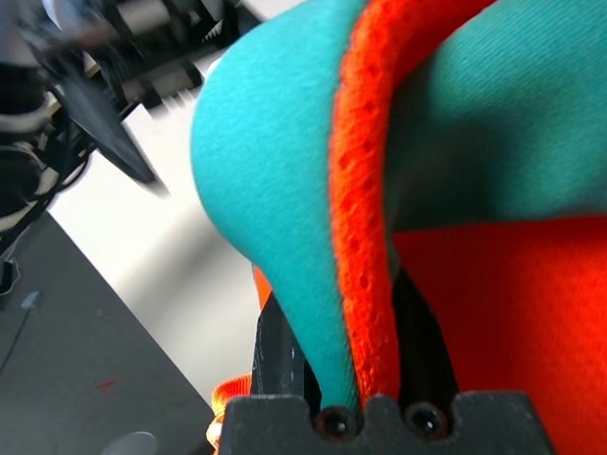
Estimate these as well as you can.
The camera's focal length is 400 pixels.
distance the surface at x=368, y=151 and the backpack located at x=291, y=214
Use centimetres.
About 1.7 cm.

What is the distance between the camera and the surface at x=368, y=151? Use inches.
Its depth is about 2.7 in.

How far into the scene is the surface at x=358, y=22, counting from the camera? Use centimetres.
Its depth is about 6.9 cm.

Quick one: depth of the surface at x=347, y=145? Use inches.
Roughly 2.7 in.

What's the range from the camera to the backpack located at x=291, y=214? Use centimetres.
About 7.2 cm from the camera.

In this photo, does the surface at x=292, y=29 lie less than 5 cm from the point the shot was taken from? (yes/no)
no

